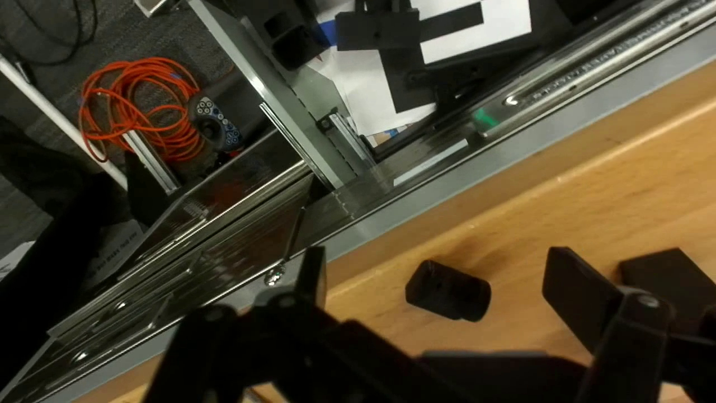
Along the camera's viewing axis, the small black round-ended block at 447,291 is 23 cm out.
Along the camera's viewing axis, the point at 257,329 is 11 cm out.
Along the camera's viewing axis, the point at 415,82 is 43 cm out.
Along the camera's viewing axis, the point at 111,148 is 127 cm out.
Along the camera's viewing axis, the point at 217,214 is 56 cm out.
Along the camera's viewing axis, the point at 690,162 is 21 cm out.
